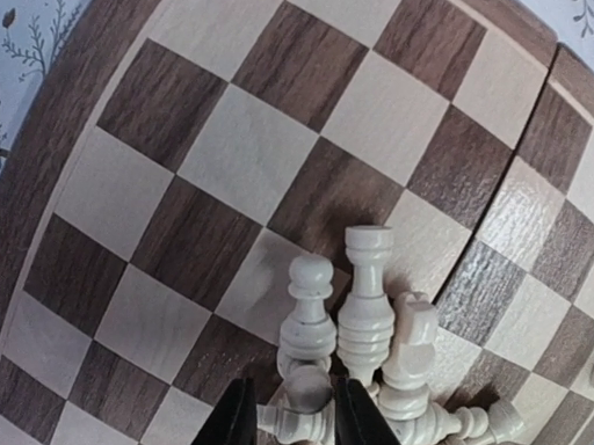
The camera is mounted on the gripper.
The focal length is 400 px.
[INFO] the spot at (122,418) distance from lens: 11.8 centimeters.
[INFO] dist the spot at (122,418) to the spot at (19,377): 4.3 centimeters.
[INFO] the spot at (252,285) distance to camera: 11.5 centimeters.
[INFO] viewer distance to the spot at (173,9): 10.2 centimeters.
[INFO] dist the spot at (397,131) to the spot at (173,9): 7.7 centimeters.
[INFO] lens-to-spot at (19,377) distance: 11.4 centimeters.
